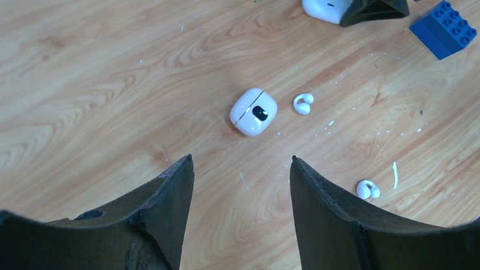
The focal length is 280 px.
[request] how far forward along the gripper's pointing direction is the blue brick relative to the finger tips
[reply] Looks like 0.244 metres.
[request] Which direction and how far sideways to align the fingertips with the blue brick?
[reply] 0.260 metres to the right, roughly.
